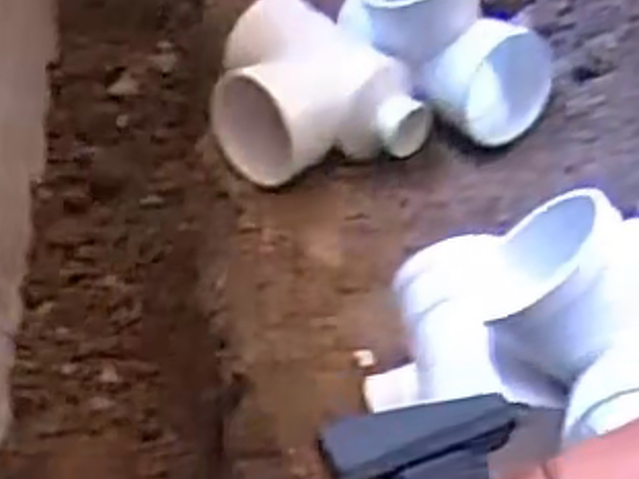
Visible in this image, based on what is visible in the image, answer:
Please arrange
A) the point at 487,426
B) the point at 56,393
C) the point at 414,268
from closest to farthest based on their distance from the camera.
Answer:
the point at 487,426 → the point at 414,268 → the point at 56,393

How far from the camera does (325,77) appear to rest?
1.170 metres

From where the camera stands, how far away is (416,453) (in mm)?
417

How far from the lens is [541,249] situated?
0.866 m

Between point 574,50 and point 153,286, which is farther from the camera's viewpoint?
point 153,286

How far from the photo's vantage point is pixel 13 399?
131.3 centimetres

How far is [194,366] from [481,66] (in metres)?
0.456

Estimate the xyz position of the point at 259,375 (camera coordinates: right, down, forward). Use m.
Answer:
(-0.050, 0.113, 0.979)

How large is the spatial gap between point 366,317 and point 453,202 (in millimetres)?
198

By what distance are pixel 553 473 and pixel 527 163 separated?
0.783 m

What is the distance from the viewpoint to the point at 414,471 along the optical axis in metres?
0.415

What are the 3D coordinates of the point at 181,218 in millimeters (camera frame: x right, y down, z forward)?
(-165, -24, 1400)

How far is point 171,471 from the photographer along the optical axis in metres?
1.254

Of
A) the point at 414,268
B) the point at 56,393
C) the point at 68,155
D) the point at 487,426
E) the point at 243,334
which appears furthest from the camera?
the point at 68,155

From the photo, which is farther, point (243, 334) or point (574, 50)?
point (574, 50)

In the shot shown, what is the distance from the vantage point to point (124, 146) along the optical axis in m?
1.650

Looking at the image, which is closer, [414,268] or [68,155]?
[414,268]

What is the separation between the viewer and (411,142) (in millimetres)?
1197

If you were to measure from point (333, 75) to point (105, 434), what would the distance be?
47.0cm

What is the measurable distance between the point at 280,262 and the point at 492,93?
0.299 metres

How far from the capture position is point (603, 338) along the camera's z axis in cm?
78.7

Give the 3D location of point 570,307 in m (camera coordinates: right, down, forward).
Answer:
(0.163, 0.044, 0.770)

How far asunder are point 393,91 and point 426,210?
124mm
